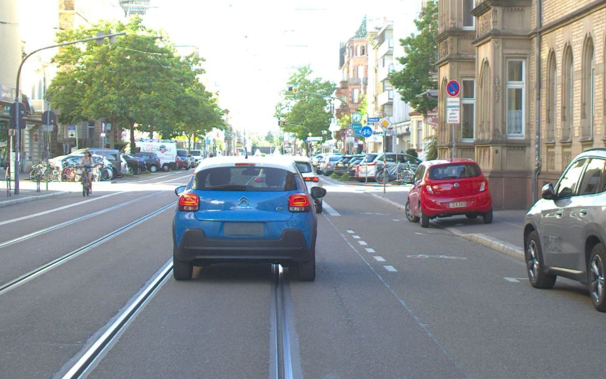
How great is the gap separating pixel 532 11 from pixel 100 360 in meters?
29.2

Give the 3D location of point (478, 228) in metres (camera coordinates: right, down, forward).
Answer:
(3.73, 0.83, 31.51)

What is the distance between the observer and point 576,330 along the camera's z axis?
1322cm

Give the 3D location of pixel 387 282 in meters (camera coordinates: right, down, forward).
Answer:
(1.01, 1.11, 17.71)

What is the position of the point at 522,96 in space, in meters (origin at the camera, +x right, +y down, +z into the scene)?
(5.76, -2.42, 38.85)

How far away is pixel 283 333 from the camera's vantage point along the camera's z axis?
12731mm

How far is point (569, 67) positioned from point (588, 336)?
24777 millimetres

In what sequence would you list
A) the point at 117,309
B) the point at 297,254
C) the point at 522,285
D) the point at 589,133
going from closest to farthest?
1. the point at 117,309
2. the point at 297,254
3. the point at 522,285
4. the point at 589,133

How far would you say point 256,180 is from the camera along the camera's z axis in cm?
1695

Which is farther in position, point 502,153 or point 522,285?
point 502,153

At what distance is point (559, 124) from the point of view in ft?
121

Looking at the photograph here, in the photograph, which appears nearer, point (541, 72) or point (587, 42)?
point (587, 42)

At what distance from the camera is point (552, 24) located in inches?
1482

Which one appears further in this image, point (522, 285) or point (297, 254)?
point (522, 285)

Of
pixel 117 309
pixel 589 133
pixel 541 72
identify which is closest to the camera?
pixel 117 309

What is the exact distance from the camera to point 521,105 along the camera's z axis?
38826mm

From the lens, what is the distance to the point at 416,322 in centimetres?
1357

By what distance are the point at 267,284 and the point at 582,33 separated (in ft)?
62.0

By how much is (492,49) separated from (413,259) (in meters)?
20.2

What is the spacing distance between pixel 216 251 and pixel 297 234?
93cm

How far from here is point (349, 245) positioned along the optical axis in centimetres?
2501

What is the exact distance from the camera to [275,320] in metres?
13.5

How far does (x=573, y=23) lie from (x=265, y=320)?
2305 cm
